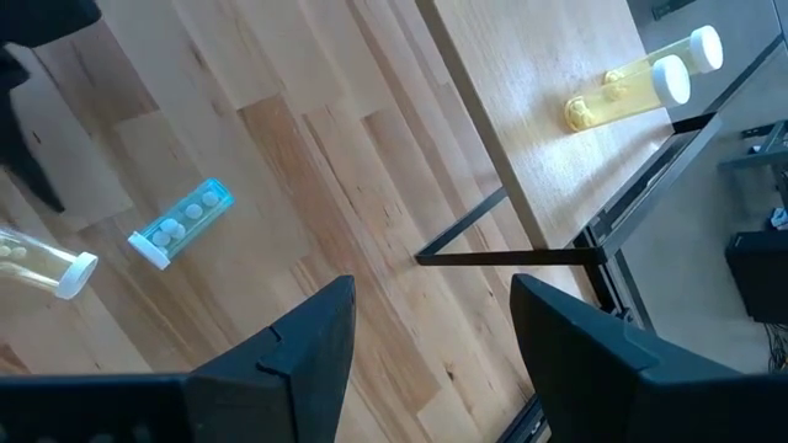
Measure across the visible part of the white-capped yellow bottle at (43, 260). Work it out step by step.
Physical span ≈ 2.4 cm
Edges: (35, 286), (48, 245)
Span in the image = sqrt((48 - 35)^2 + (286 - 245)^2) = 43 px
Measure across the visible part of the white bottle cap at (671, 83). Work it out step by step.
Physical span ≈ 2.6 cm
Edges: (665, 56), (677, 104)
Span in the image = sqrt((677 - 665)^2 + (104 - 56)^2) = 49 px
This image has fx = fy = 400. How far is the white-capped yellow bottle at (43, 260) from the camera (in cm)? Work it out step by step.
Distance = focal length * physical span / span in the image = 400 * 2.4 / 43 = 22.3 cm
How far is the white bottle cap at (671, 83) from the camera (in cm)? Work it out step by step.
Distance = focal length * physical span / span in the image = 400 * 2.6 / 49 = 21.2 cm
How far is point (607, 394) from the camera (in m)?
0.065
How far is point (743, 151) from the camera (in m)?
2.794
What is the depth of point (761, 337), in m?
2.771
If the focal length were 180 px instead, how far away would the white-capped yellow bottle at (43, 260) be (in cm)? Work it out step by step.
Distance = focal length * physical span / span in the image = 180 * 2.4 / 43 = 10.0 cm
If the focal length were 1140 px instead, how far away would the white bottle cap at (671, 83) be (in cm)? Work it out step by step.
Distance = focal length * physical span / span in the image = 1140 * 2.6 / 49 = 60.5 cm
